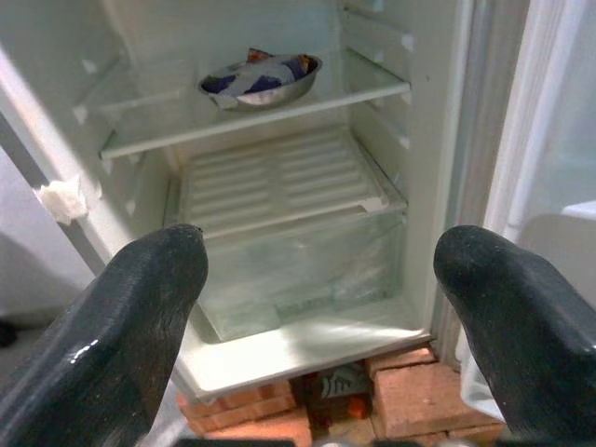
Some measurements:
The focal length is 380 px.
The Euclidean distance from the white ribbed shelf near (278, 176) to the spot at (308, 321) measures 27 centimetres.
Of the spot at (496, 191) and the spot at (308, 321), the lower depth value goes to the spot at (496, 191).
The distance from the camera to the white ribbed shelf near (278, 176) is 63 centimetres.
